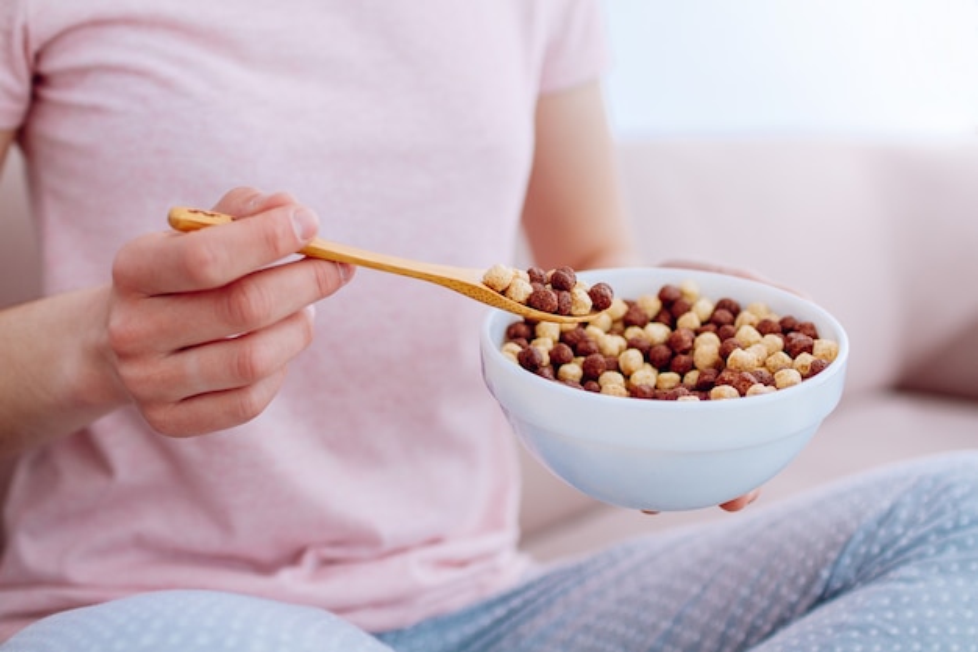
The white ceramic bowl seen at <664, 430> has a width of 124 mm.
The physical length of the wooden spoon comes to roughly 170 mm.
